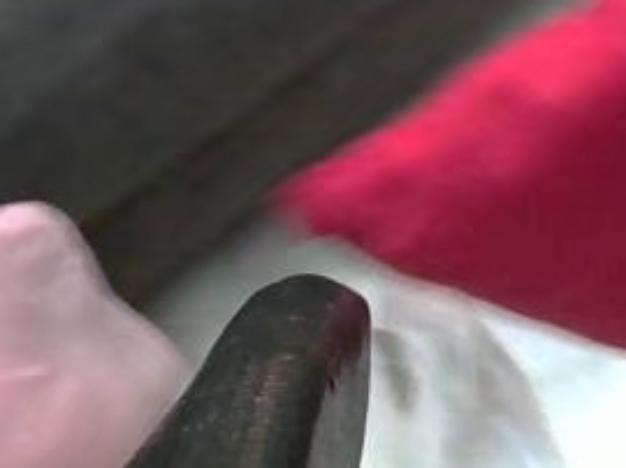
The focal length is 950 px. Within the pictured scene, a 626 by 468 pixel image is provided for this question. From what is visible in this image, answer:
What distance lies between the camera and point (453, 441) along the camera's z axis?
78.9 cm

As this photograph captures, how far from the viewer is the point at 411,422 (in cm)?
80.7

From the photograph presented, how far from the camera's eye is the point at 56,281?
63.3 centimetres

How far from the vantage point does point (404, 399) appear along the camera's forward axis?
2.697 feet

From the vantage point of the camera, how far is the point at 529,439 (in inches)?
30.55

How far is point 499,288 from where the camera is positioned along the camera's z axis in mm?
294

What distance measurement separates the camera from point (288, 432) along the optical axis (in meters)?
0.069

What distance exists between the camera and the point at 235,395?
0.240 feet
